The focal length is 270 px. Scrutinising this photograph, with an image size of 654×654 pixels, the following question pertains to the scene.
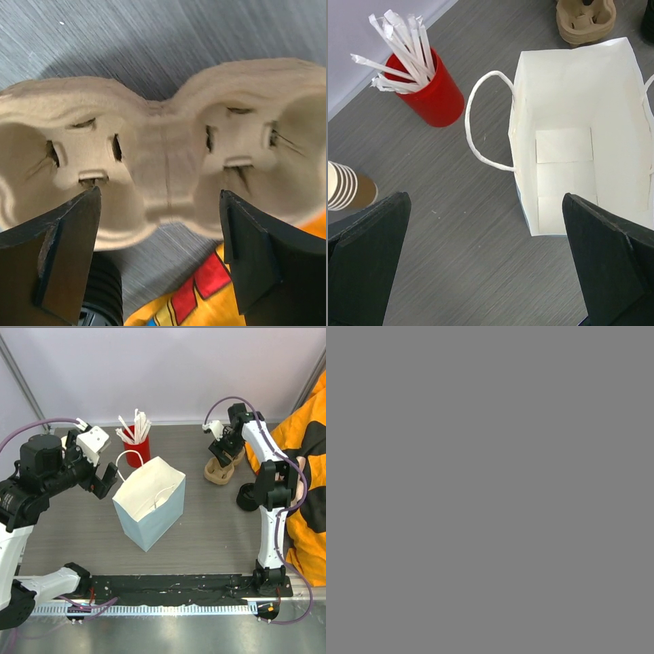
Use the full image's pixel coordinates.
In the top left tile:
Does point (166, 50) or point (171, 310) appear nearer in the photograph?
point (166, 50)

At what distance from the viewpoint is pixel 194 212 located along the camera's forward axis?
17.0cm

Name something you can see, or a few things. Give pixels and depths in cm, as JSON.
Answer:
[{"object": "moulded cardboard cup carrier", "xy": [163, 149], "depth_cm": 14.4}, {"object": "orange patterned cloth", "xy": [217, 298], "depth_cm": 24.0}]

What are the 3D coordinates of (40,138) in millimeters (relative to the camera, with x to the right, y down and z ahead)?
(-79, -16, 171)

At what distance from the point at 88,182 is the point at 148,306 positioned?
0.21 meters

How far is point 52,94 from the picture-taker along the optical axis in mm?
124

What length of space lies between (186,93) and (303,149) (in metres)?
0.08

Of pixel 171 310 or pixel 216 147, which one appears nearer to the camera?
pixel 216 147

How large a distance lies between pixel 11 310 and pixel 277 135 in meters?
0.17

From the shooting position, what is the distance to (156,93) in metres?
0.20

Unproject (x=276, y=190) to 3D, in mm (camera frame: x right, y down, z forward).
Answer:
(79, 19, 184)

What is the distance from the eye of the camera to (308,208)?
0.17 meters

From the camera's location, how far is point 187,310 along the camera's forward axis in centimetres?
25.3

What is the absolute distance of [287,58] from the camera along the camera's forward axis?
18.6 centimetres

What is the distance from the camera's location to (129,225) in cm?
17.4

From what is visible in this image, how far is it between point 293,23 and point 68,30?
0.488 ft

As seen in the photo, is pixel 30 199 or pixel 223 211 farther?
pixel 30 199

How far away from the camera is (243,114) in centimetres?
17.5
